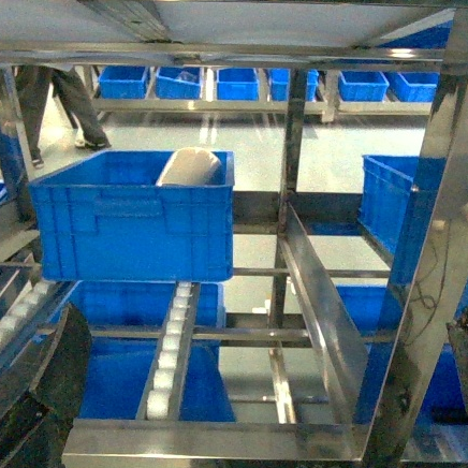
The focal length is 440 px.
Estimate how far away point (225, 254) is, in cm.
70.4
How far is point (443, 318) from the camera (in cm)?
31.6
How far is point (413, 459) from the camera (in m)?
0.408
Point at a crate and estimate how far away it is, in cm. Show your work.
Location: (112, 227)
Endpoints: (37, 215), (232, 217)
Size in pixels = √((232 - 37)² + (217 - 215)²) = 195 px
True size ≈ 30.1 cm
Depth = focal length × true size / size in pixels = 440 × 30.1 / 195 = 67.9 cm
